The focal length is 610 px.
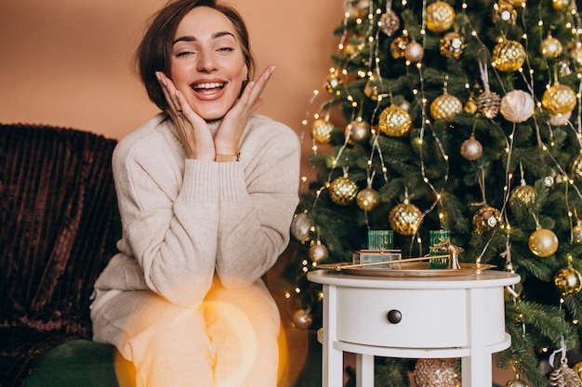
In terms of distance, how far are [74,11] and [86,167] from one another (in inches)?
26.5

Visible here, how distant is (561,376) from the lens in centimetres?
156

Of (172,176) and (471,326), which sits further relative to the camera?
(172,176)

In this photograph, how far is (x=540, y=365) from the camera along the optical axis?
164 centimetres

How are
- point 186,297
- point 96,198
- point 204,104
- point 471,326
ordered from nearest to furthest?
point 471,326, point 186,297, point 204,104, point 96,198

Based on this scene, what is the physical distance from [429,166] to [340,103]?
1.24 ft

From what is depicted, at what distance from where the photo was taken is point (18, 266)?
1829 millimetres

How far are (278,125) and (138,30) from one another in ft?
2.82

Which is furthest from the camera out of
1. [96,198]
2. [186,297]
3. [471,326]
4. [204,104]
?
[96,198]

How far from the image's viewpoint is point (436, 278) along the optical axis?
1201mm

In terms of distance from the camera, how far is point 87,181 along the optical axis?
6.40 feet

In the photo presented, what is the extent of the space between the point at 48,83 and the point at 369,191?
1290 mm

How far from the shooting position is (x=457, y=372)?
1388 mm

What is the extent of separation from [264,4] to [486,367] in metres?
1.54

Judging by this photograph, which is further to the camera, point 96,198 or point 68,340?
point 96,198

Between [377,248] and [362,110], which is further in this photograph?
[362,110]

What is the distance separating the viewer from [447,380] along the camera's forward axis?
53.5 inches

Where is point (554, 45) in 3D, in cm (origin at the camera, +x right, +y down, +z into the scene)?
(73, -41, 169)

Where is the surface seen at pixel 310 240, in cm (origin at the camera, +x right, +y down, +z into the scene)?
(6, 14, 179)

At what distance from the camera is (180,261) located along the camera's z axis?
1397 mm

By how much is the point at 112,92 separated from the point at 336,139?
89cm

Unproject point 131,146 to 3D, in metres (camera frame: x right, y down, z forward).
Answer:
(-0.40, -0.12, 1.53)

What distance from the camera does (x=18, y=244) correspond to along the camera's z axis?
185 cm
